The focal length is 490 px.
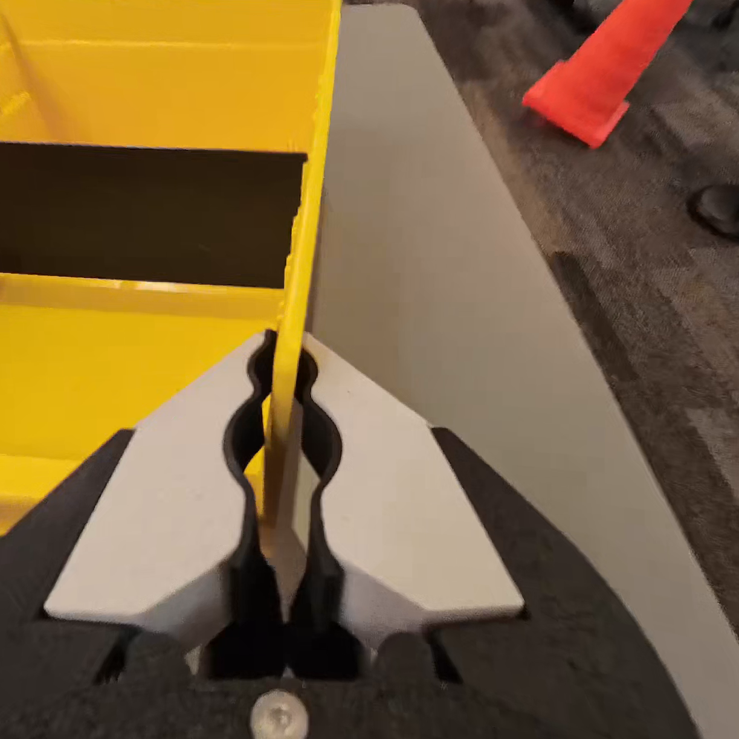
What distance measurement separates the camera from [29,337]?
0.218 m

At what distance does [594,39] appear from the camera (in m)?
1.656

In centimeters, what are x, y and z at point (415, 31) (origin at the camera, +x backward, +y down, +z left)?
(-52.3, -34.2, -3.7)

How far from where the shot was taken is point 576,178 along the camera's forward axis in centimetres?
164.1

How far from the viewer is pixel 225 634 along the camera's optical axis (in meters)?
0.162

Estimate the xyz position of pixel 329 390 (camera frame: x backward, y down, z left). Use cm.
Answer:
(-10.6, 0.5, 1.0)

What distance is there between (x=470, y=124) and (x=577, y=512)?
1.042 ft

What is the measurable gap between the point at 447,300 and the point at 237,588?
0.236 m

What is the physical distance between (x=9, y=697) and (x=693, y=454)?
121.5 cm

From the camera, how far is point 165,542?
0.068 m

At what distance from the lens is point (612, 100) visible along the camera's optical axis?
1.714m

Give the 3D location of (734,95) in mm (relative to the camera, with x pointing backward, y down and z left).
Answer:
(-2056, -977, -1267)

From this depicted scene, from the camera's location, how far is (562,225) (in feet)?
4.875

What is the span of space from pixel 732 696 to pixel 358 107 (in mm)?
422

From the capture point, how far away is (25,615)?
2.17 inches

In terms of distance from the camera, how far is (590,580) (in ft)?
0.239

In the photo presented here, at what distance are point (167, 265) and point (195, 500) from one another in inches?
7.84
